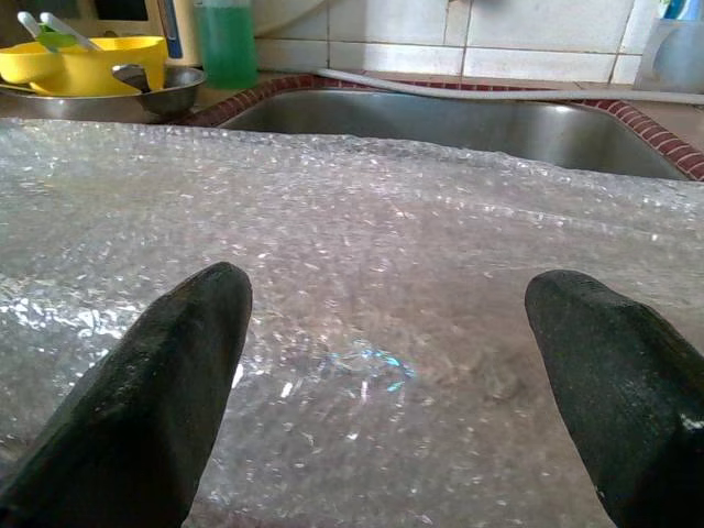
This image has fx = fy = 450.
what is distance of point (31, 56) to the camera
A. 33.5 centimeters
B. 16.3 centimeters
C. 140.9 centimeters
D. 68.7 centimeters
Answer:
A
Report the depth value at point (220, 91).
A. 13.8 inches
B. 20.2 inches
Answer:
B
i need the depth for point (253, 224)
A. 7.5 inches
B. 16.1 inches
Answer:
A
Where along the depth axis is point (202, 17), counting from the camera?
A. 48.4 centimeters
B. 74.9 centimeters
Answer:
A
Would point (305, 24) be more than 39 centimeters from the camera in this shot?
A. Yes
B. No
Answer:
A
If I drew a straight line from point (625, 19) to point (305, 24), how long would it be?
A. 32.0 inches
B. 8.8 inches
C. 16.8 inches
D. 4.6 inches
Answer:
C
